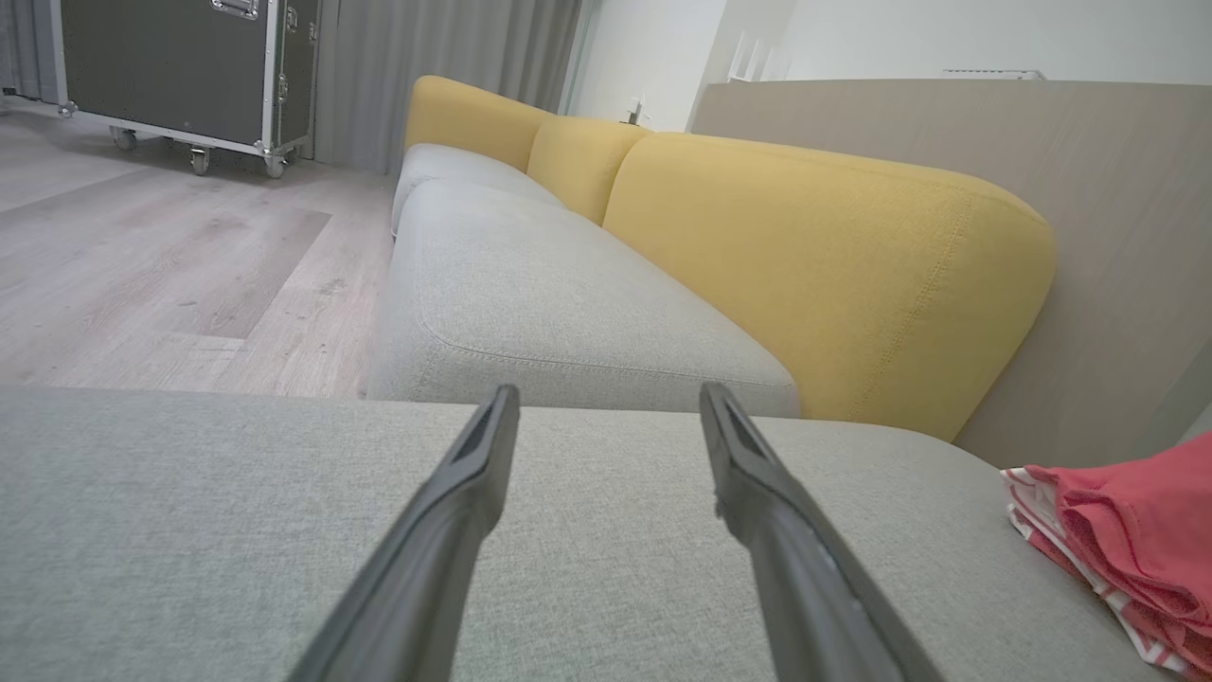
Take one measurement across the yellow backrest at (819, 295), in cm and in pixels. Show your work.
Real span ≈ 43.2 cm
Edge pixels: (802, 405), (843, 155)
Span in pixels = √((843 - 802)² + (405 - 155)²) = 253 px
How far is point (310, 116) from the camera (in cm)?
258.9
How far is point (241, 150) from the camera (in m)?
1.872
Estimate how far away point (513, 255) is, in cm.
70.6
